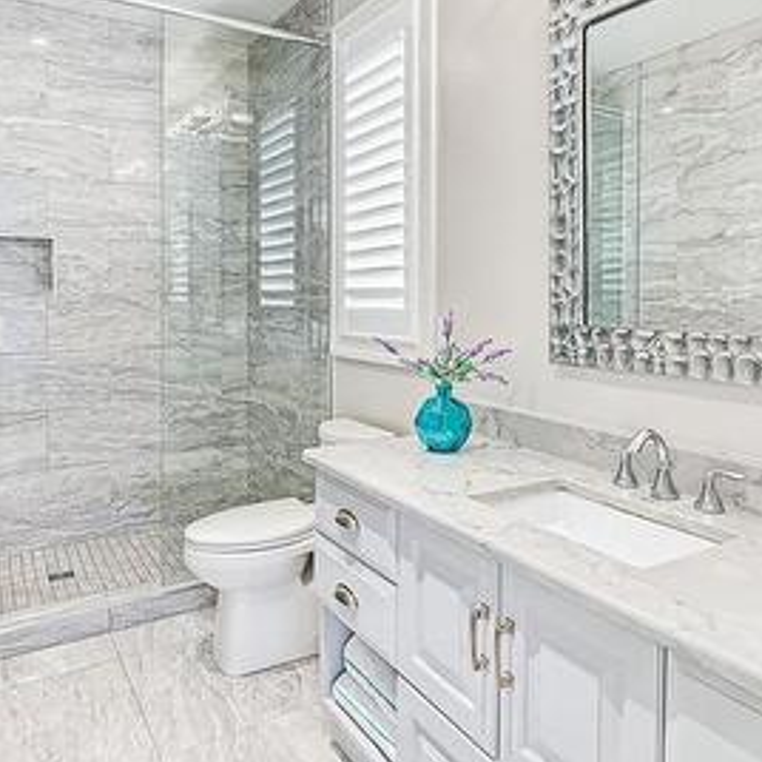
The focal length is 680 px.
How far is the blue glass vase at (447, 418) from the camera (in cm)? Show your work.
Edge pixels: (444, 382), (444, 454)
Actual size ≈ 19.2 cm
Size in the image = 454 − 382 = 72 px
Distance = focal length × actual size / size in the image = 680 × 19.2 / 72 = 181.3 cm
